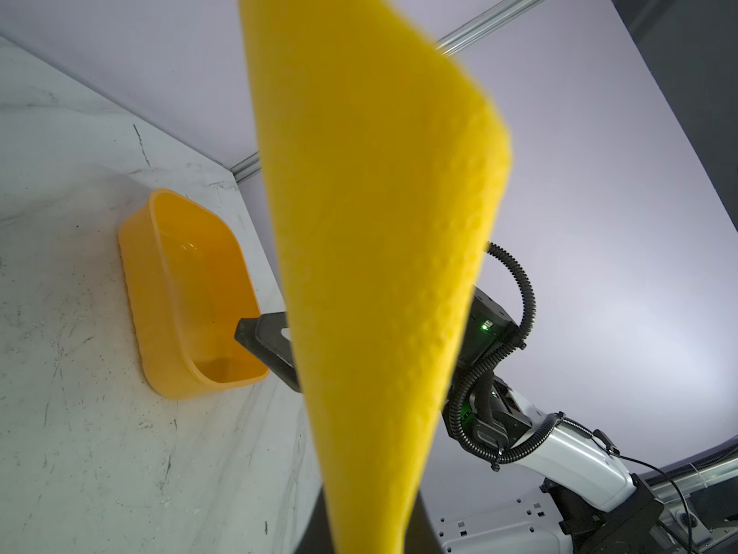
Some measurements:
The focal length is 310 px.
Operator: At what distance from the camera does the tub near (153, 345) appear in inches? A rough figure will do.
Robot: Its depth is about 13 in.
Operator: How far is the tub near (153, 345) to the surface at (582, 290) in inches? A rough figure will do.
Robot: Somewhere around 31 in.
Operator: Range to the surface at (671, 361) in inches? A rough figure will do.
Robot: 26 in from the camera.
